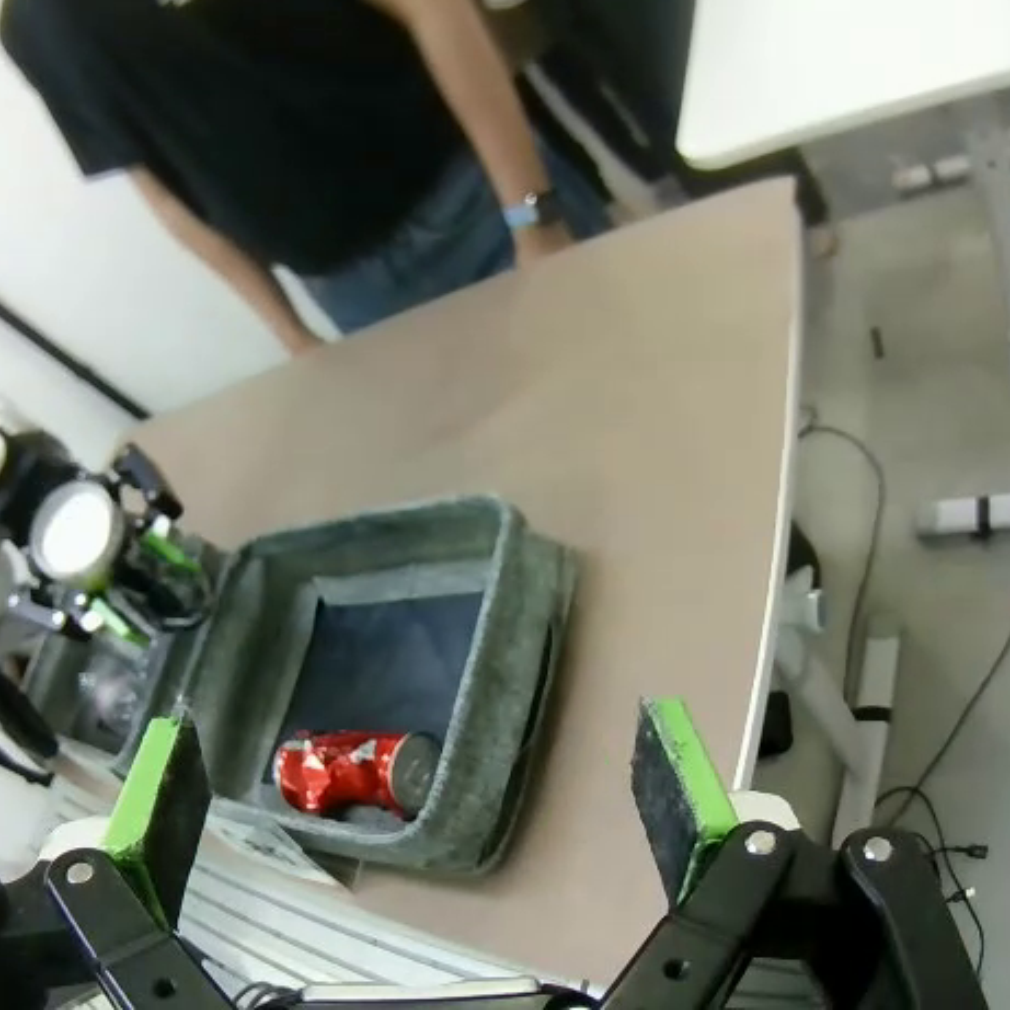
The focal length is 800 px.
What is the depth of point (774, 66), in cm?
67.1
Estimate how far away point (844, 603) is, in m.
1.226
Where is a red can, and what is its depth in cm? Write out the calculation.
Location: (353, 770)
Edge pixels: (353, 806), (355, 733)
Size in the image = √((355 − 353)² + (806 − 733)²) = 73 px
Physical size ≈ 4.7 cm
Distance from the camera = focal length × physical size ÷ size in the image = 800 × 4.7 ÷ 73 = 51.5 cm
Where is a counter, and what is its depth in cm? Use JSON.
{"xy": [614, 397], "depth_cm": 58.0}
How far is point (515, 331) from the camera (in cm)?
71.6
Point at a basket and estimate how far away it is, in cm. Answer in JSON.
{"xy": [515, 616], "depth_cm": 45.2}
